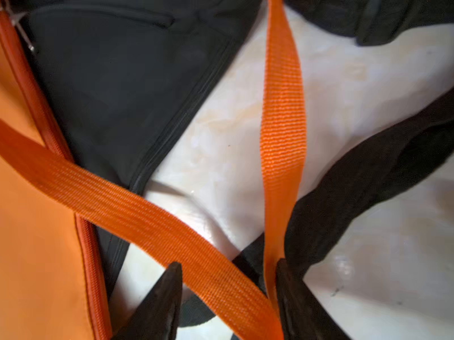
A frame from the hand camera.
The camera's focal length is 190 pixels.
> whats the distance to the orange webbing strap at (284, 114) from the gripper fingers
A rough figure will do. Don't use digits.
eighty-three millimetres
